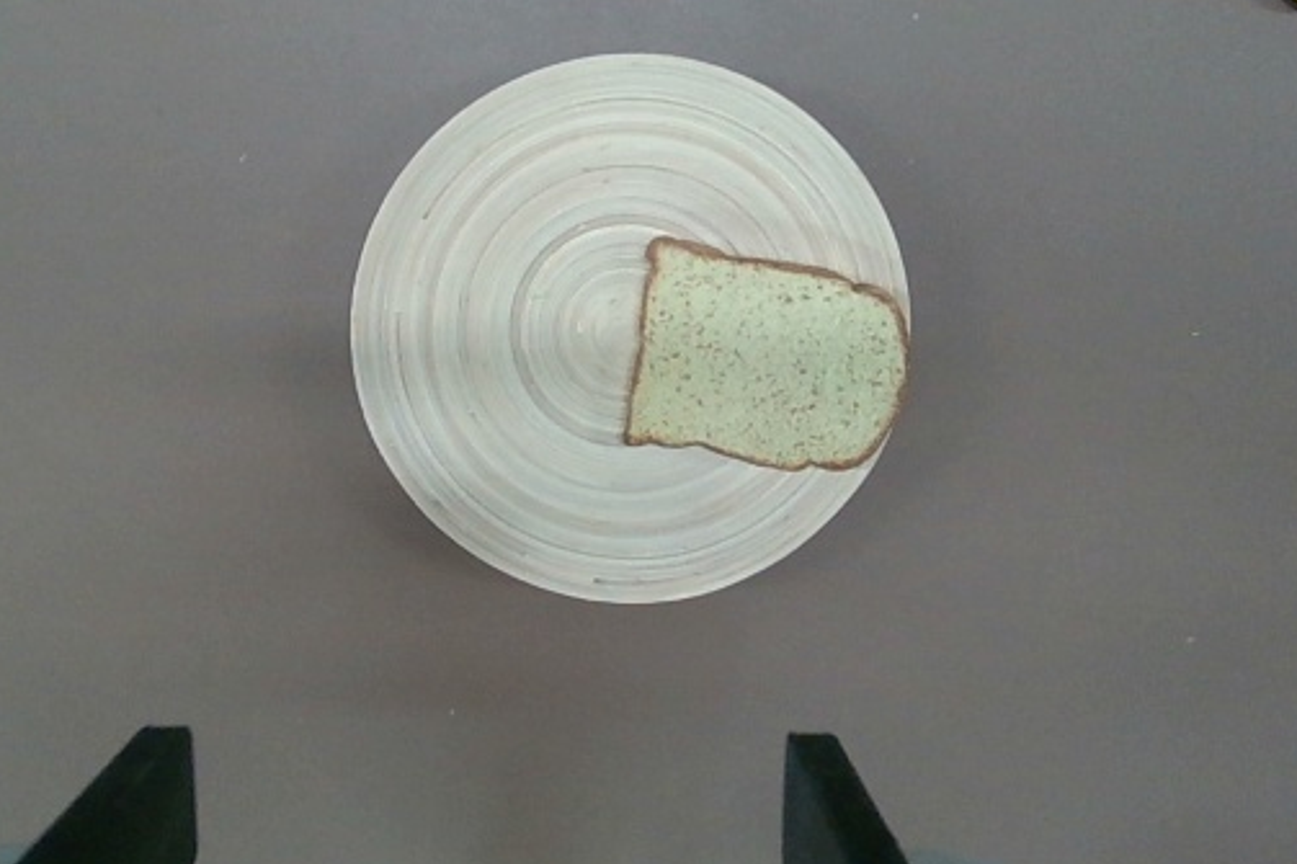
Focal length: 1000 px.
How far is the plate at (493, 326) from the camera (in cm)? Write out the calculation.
Real span ≈ 29.7 cm
Edges: (568, 595), (683, 60)
Apparent span = √((683 - 568)² + (595 - 60)²) = 547 px
Depth = focal length × real span / apparent span = 1000 × 29.7 / 547 = 54.3 cm
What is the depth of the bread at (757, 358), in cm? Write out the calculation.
Real span ≈ 14.0 cm
Edges: (641, 340), (906, 382)
Apparent span = √((906 - 641)² + (382 - 340)²) = 268 px
Depth = focal length × real span / apparent span = 1000 × 14.0 / 268 = 52.2 cm
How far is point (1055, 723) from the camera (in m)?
0.624
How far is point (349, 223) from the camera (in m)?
0.562
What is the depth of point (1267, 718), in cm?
61.9
